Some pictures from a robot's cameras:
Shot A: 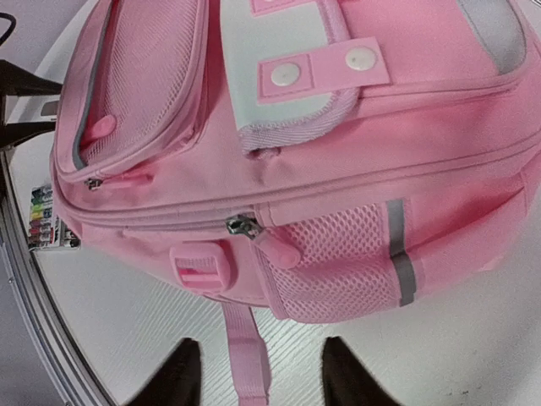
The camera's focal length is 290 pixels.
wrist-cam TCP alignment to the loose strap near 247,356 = left 1.7 centimeters / down 13.0 centimeters
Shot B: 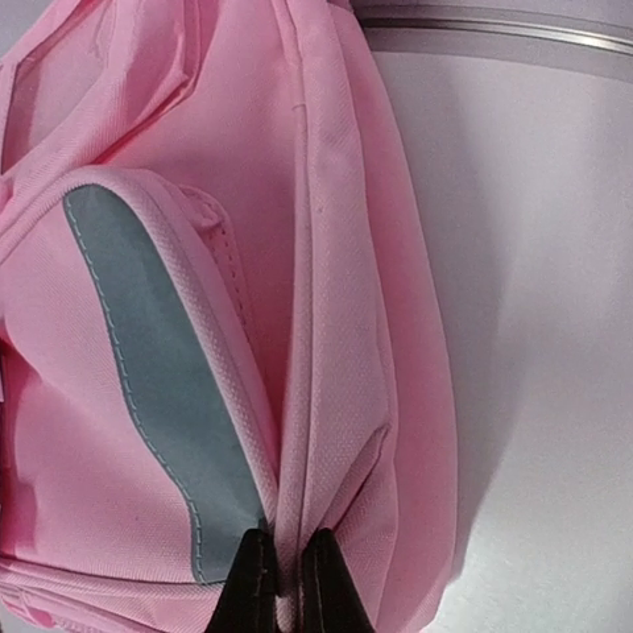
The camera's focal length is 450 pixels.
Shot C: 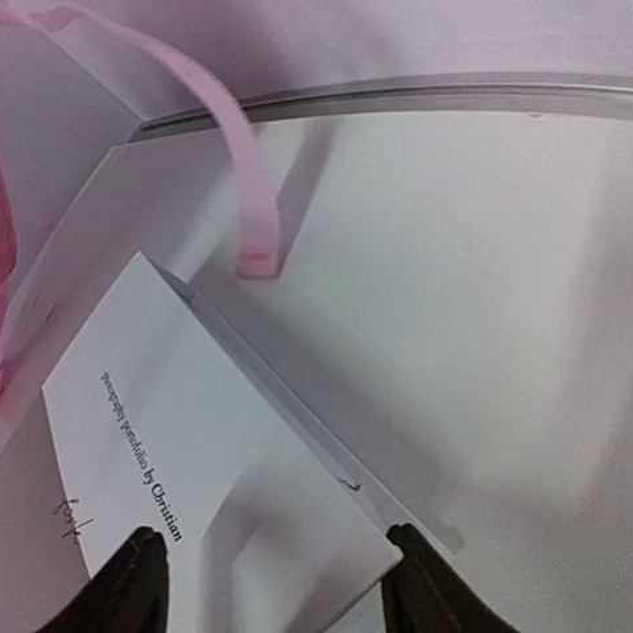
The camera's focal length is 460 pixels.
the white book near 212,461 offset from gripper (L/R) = left 2.1 centimeters
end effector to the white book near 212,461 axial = 3.2 centimeters
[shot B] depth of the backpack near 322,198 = 10.8 centimeters
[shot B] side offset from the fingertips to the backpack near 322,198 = right 0.4 centimeters
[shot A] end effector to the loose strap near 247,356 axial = 8.3 centimeters
